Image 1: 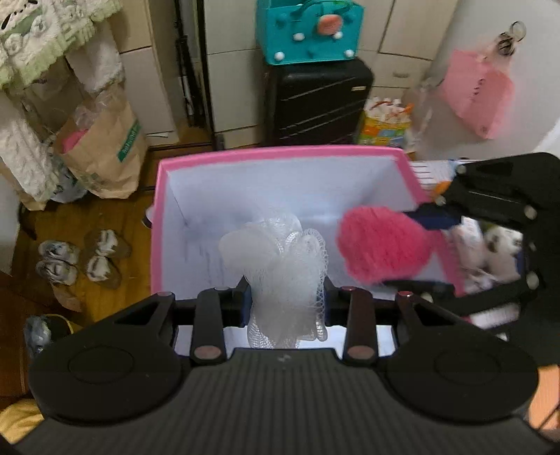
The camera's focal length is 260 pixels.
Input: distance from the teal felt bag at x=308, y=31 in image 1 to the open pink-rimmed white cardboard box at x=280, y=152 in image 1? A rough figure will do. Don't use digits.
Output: Twenty-four inches.
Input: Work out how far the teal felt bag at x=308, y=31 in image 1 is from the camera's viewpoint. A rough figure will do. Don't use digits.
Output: Twenty-three inches.
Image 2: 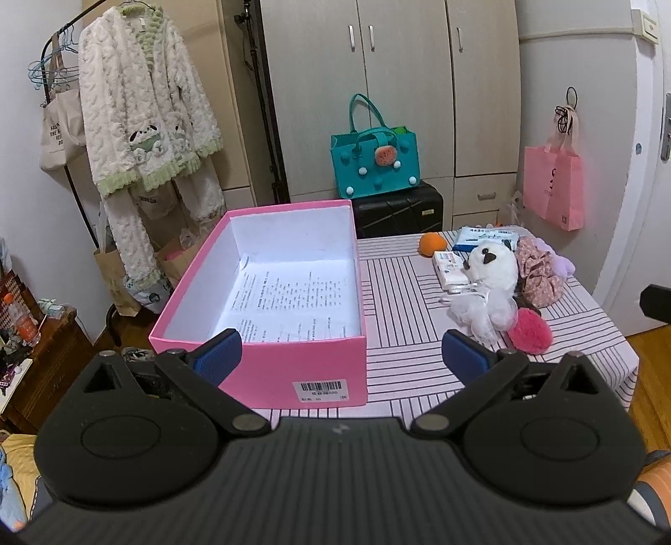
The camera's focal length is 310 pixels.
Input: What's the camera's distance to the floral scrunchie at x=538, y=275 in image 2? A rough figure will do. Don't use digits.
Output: Fifteen inches.
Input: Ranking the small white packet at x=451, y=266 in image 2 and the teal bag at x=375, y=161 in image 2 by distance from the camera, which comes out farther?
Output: The teal bag.
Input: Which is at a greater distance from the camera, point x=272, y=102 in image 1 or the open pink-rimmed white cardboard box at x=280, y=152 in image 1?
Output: Point x=272, y=102 in image 1.
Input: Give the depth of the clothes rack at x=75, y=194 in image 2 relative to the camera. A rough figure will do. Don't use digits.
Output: Forty inches.
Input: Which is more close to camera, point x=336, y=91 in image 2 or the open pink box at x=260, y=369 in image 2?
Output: The open pink box at x=260, y=369 in image 2.
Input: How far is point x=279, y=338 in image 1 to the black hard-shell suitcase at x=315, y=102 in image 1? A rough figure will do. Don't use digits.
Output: Thirty-one inches.
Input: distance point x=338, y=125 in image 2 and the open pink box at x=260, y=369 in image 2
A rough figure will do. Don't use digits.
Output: Forty inches.
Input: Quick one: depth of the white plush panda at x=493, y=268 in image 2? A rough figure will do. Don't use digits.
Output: Fifteen inches.
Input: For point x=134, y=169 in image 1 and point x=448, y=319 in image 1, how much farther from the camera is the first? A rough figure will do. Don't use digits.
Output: Thirty inches.
